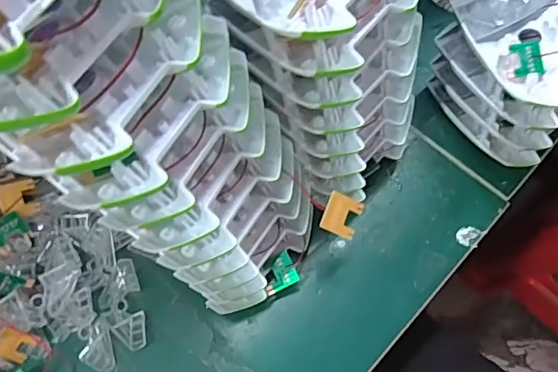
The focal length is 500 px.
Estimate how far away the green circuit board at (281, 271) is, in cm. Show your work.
Edge pixels: (267, 290), (299, 273)
Actual size ≈ 2.6 cm
Size in pixels = √((299 - 267)² + (290 - 273)²) = 36 px
Depth = focal length × actual size / size in pixels = 500 × 2.6 / 36 = 36.1 cm
